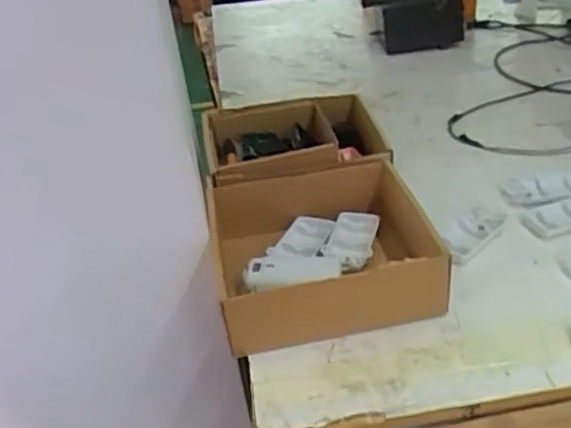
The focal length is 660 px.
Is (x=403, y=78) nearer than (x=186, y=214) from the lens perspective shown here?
No

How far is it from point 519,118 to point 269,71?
427 mm

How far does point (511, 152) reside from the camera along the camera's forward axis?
2.682ft

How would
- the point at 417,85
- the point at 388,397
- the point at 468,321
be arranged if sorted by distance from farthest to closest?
the point at 417,85, the point at 468,321, the point at 388,397

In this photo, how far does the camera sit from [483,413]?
0.51m

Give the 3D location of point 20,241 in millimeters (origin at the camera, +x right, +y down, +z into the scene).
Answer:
(-244, 27, 624)

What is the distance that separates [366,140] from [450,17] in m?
0.39

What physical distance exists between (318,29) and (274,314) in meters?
0.76

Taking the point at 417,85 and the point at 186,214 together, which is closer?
the point at 186,214

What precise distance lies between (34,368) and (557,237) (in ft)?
1.80

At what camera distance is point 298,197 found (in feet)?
2.29

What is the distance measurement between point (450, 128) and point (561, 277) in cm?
31.5

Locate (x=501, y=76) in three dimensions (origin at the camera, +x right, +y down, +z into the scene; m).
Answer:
(0.338, -0.216, 1.023)

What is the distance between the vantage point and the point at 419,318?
0.58 metres

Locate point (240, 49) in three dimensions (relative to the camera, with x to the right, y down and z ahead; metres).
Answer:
(-0.076, -0.287, 1.180)

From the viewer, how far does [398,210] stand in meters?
0.68

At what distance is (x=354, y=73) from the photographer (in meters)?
1.07

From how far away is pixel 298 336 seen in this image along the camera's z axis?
56.7 cm

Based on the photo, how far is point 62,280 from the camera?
64.5 centimetres

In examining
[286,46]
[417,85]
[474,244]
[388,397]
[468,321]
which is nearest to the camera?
[388,397]

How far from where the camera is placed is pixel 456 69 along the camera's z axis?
1.03 metres

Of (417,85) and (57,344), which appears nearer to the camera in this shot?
(57,344)

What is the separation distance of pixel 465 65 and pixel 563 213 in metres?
0.42
